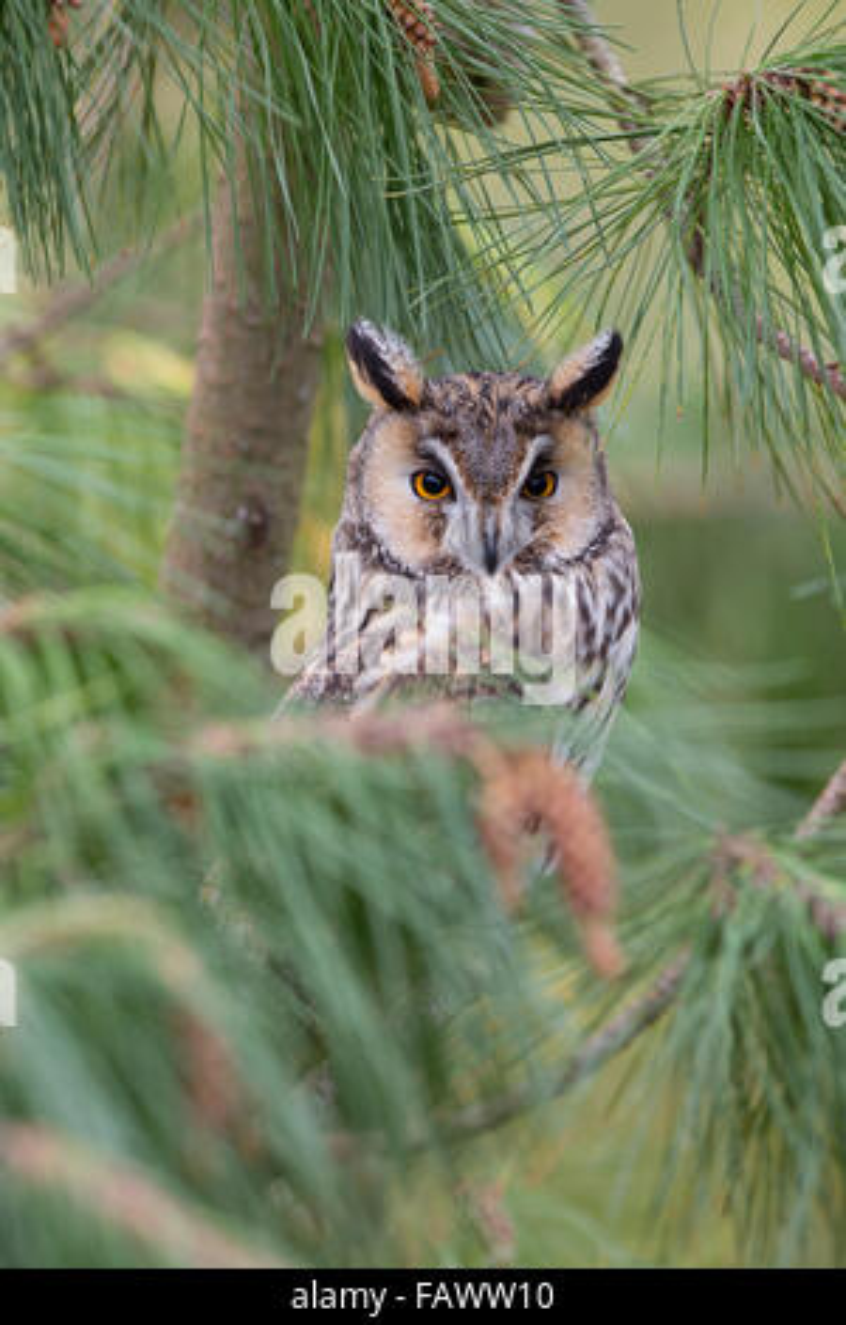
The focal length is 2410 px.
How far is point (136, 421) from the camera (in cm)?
97.7
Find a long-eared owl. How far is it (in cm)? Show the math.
Pixel: (483, 542)
Opposite edges: (461, 379), (562, 756)
Apparent span = √((562 − 461)² + (756 − 379)²) = 390 px
Actual span ≈ 14.0 cm
Distance = focal length × actual span ÷ apparent span = 2410 × 14.0 ÷ 390 = 86.5 cm
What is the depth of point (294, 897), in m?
0.528
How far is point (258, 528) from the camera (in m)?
0.922
